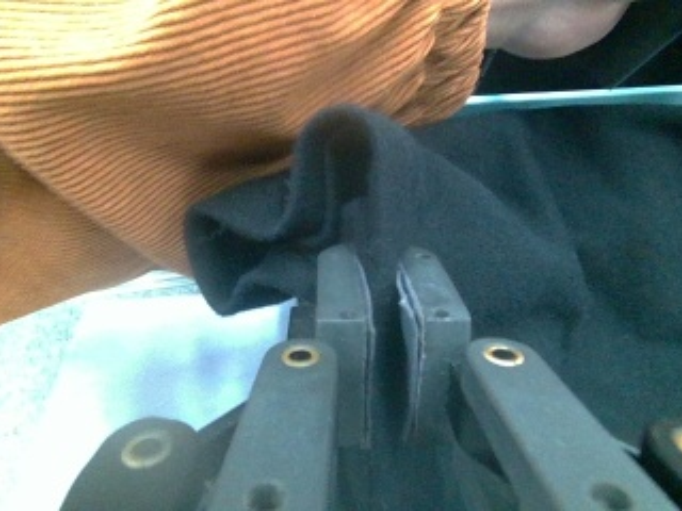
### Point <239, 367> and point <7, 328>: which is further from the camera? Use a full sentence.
Ranking point <239, 367> and point <7, 328> by depth, the farther comes out as point <7, 328>.

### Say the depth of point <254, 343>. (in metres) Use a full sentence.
The range from the camera to point <254, 343> is 0.218 m.

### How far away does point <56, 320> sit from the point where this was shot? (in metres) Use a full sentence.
Along the camera's viewing axis, point <56, 320> is 1.099 m out.

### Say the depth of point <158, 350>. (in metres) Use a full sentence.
The distance between the camera and point <158, 350> comes out to 0.216 m.

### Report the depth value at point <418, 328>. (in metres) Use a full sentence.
The camera sees point <418, 328> at a depth of 0.081 m.

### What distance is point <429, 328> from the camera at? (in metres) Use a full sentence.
Along the camera's viewing axis, point <429, 328> is 0.078 m out.

